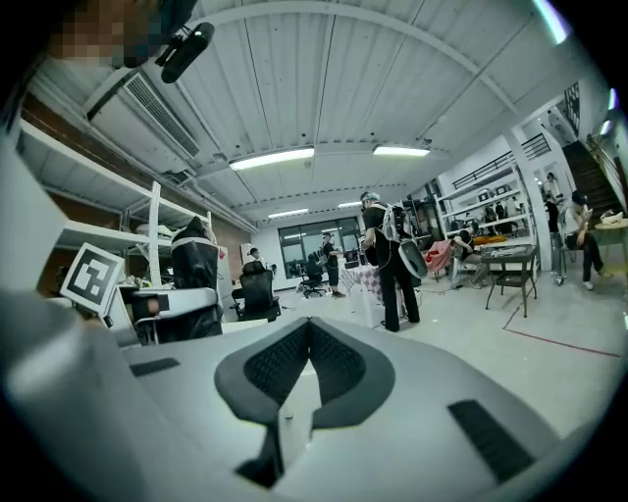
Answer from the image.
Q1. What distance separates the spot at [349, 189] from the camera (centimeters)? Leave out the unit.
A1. 419.5

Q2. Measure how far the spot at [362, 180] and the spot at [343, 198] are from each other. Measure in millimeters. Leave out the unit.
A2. 760

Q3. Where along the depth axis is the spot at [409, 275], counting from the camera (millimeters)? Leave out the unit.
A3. 1540

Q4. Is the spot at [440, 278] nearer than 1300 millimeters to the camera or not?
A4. nope

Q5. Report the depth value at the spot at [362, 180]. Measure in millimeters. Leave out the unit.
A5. 3809

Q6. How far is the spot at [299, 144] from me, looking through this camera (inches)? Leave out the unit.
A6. 85.4

